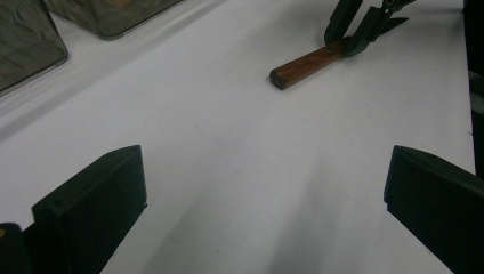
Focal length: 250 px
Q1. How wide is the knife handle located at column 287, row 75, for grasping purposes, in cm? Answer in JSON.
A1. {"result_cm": 1.6}

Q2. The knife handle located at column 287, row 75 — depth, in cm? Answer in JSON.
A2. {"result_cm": 18.5}

